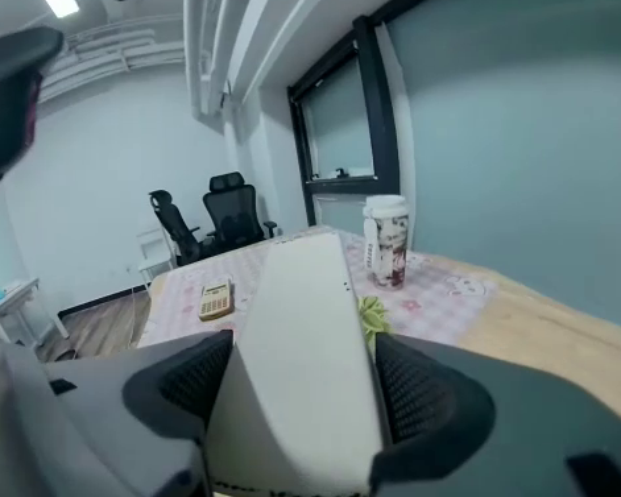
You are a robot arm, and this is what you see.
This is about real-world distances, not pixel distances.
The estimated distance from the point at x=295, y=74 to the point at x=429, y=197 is 50.0 inches.
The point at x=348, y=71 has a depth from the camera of 36.0 inches.
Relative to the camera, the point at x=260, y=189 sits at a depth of 78.0 inches.
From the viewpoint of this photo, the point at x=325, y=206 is 64.4 inches away.
